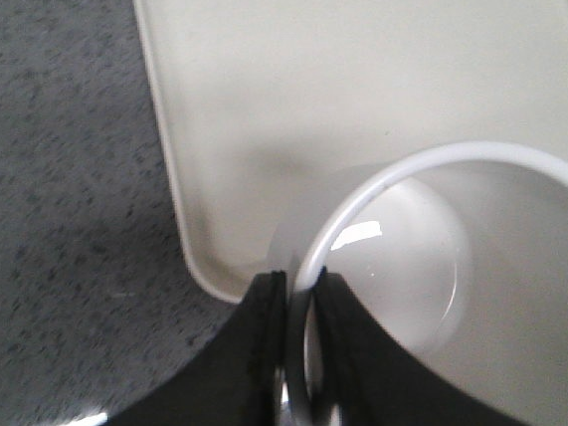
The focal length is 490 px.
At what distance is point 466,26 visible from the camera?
1.045ft

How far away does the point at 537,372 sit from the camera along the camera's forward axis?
0.154 meters

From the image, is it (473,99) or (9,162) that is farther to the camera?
(473,99)

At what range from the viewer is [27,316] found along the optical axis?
0.779ft

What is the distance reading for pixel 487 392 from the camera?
16.5 cm

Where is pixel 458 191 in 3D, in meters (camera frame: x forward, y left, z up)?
(0.169, -0.061, 0.007)

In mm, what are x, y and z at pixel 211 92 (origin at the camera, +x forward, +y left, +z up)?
(273, 41, 68)

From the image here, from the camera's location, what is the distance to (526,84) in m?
0.323

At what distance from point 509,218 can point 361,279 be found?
0.060m

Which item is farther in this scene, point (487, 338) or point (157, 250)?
point (157, 250)

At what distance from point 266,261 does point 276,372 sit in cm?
17.4

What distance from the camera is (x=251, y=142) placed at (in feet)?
0.900

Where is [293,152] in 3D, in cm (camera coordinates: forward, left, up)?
(27.9, -0.6, 3.5)

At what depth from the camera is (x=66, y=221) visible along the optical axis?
0.247m

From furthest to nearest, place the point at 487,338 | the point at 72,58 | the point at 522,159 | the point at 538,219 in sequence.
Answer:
1. the point at 72,58
2. the point at 487,338
3. the point at 538,219
4. the point at 522,159

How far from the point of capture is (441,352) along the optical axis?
187 millimetres

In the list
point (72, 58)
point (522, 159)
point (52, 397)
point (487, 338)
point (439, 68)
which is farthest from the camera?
point (439, 68)

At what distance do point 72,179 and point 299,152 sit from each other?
121 millimetres

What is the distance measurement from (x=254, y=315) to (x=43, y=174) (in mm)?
193

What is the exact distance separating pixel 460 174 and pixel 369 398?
0.344 feet

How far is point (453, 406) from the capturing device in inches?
2.63

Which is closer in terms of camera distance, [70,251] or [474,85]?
[70,251]

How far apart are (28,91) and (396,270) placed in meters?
0.202
